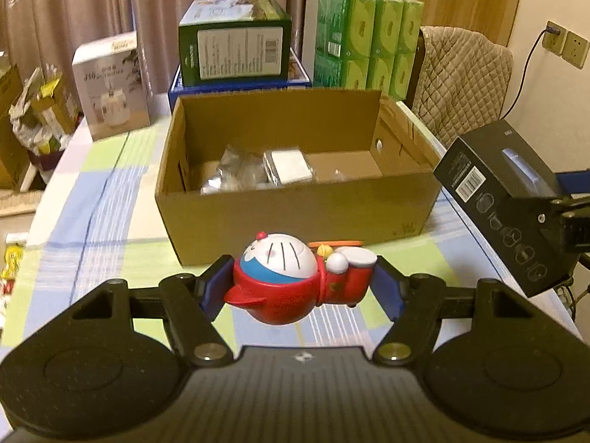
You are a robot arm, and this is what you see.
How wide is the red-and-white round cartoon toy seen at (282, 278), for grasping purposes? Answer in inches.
approx. 1.4 inches
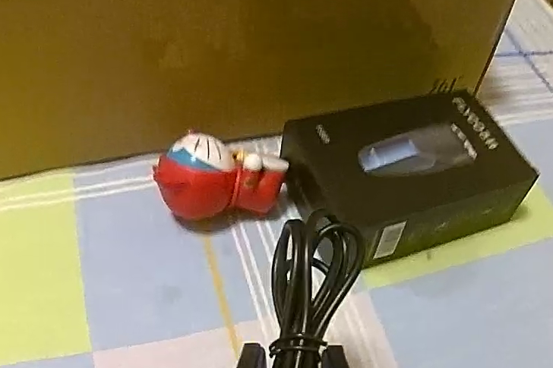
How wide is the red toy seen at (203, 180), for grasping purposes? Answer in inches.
approx. 1.5 inches
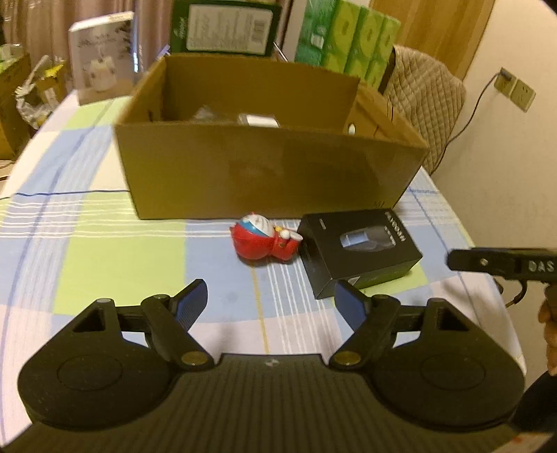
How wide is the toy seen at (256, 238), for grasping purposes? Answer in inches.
approx. 1.5 inches
